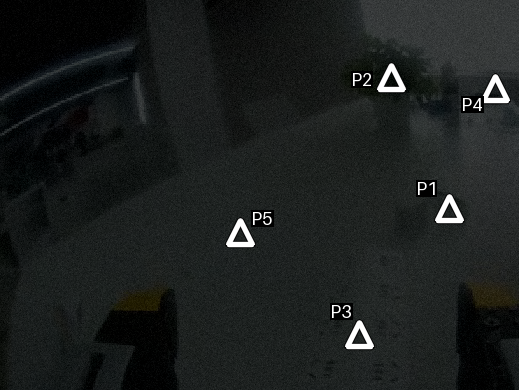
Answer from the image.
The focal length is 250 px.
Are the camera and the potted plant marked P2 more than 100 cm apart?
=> no
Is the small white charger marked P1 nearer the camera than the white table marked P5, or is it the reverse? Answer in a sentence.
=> In the comparison between the small white charger marked P1 and the white table marked P5, the closer to the camera is the small white charger.
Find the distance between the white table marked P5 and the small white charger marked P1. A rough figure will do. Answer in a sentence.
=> The straight-line distance between the white table marked P5 and the small white charger marked P1 is 37 cm.
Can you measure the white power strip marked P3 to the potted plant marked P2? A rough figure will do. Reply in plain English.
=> Straight-line distance, the white power strip marked P3 to the potted plant marked P2: 78 cm.
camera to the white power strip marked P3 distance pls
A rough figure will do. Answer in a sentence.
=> The depth of the white power strip marked P3 is 19 cm.
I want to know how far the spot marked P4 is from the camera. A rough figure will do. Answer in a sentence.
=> The distance between the lens and the spot marked P4 is 124 cm.
